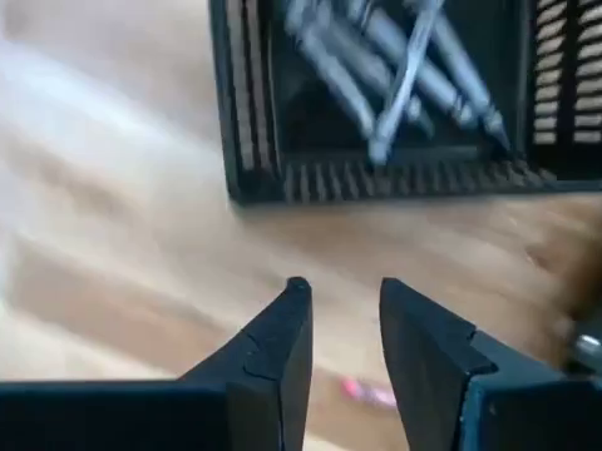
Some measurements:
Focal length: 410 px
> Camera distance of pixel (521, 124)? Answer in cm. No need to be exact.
I'd say 20 cm.
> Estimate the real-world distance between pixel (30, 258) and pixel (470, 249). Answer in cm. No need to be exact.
That's roughly 24 cm.
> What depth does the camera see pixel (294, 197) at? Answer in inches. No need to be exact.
Maybe 6 in.
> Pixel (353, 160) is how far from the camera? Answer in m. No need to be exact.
Around 0.21 m.
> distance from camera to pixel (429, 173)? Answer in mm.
Estimated at 187 mm.
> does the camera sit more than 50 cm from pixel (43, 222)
no
